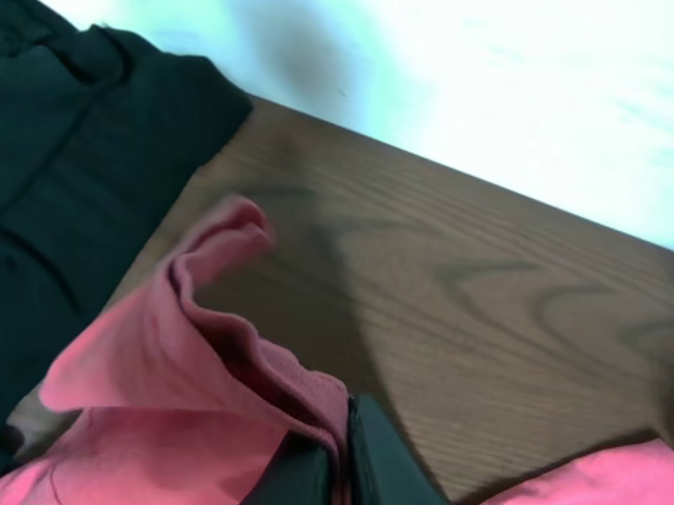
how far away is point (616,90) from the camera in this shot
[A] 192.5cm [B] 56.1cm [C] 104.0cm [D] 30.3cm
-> [D]
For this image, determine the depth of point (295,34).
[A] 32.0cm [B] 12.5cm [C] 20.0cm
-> [A]
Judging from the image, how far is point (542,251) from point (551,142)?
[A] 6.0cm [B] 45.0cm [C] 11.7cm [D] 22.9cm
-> [C]
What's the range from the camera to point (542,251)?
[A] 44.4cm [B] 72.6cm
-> [A]
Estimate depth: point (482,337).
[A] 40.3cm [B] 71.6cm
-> [A]
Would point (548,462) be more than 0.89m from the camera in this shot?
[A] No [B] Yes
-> [A]
